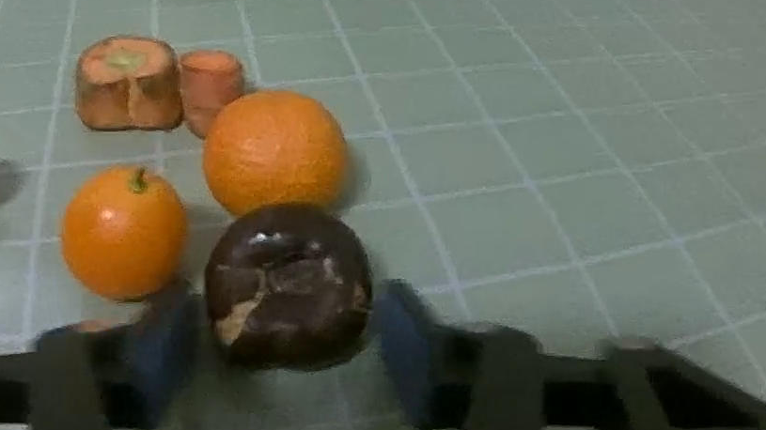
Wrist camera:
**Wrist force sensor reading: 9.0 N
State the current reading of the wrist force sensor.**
9.0 N

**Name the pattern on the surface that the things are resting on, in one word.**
Grid

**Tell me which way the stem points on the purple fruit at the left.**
The fruit is orange, not purple; its stem points up.

**Let me know the depth of the smaller orange at (124,231). Measure in millimetres. No need to be exact.**
About 157 mm.

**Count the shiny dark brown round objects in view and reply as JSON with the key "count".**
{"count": 1}

